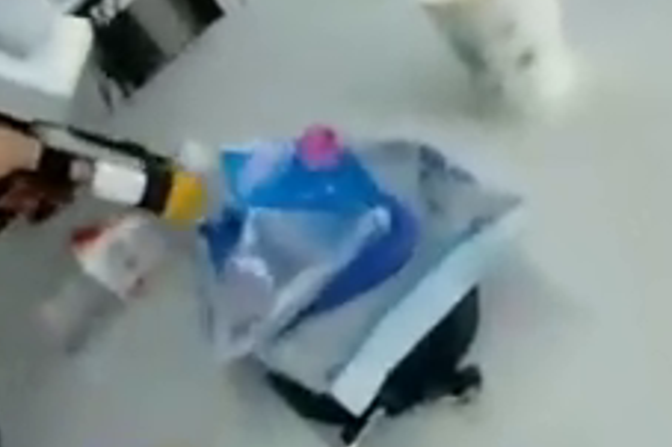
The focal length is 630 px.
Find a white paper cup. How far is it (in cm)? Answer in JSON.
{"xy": [492, 7], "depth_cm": 29.3}
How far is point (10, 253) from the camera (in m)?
0.565
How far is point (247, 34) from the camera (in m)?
0.650
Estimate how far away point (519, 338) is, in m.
0.248
